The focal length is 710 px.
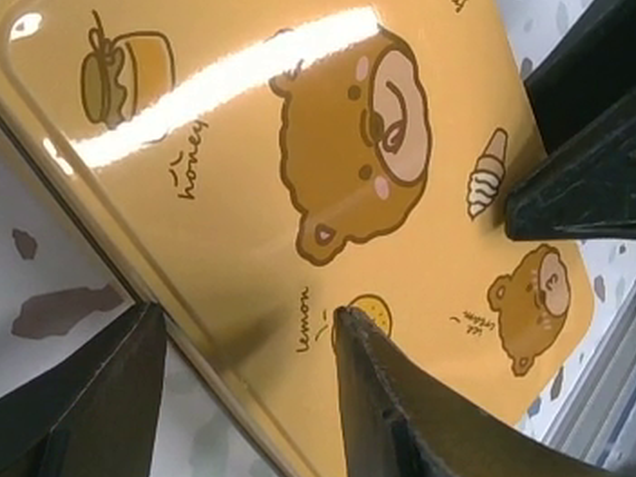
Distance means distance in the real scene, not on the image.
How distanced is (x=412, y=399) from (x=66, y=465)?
1.70 inches

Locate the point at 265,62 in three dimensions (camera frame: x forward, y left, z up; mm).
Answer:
(141, 11, 35)

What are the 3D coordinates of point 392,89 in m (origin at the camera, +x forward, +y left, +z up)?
(0.164, -0.017, 0.035)

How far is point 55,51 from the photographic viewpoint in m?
0.114

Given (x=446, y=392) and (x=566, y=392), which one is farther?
(x=566, y=392)

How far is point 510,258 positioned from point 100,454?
0.467ft

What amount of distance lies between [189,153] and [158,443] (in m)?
0.106

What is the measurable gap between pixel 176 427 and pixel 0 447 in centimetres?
13.8

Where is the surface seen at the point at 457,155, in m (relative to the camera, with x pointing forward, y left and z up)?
(0.182, -0.036, 0.022)

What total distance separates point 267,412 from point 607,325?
325 mm

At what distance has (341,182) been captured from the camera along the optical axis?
0.161m

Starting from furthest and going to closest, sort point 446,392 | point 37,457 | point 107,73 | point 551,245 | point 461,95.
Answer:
1. point 551,245
2. point 461,95
3. point 107,73
4. point 446,392
5. point 37,457

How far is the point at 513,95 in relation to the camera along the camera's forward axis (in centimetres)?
19.1

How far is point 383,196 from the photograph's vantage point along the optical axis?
170 millimetres

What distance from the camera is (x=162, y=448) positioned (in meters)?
0.207

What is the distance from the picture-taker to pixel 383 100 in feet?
0.534

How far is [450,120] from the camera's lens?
7.02 inches

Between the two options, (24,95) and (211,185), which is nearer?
(24,95)

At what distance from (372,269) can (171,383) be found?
7.4 cm

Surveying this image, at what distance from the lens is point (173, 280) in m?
0.138

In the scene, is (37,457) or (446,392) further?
(446,392)

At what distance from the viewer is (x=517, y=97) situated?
192 millimetres

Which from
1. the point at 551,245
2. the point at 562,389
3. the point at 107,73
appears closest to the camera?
the point at 107,73
